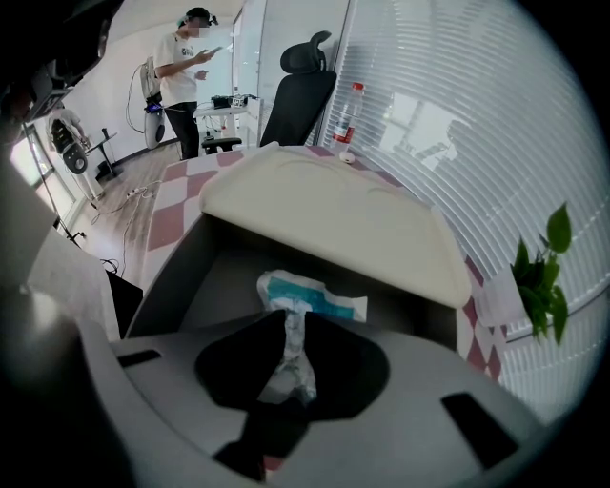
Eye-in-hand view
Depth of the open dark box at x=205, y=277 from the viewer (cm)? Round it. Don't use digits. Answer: thirteen centimetres
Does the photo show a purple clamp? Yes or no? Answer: no
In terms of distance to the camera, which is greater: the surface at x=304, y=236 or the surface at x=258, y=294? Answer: the surface at x=258, y=294
